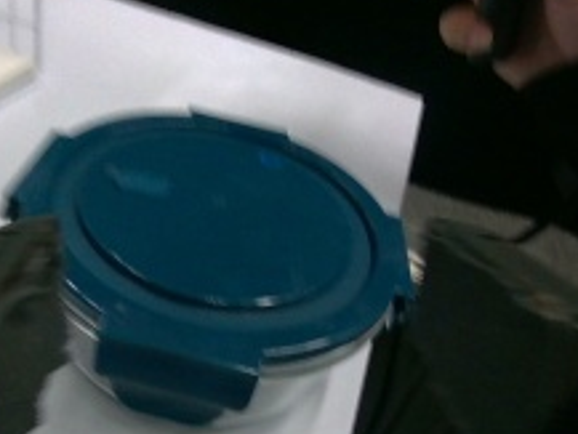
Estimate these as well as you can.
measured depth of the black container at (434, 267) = not in view
the surface at (283, 75)/the surface at (22, 75) closer to camera = the surface at (22, 75)
more remote of the container at (222, 219) and the surface at (203, 99) = the surface at (203, 99)
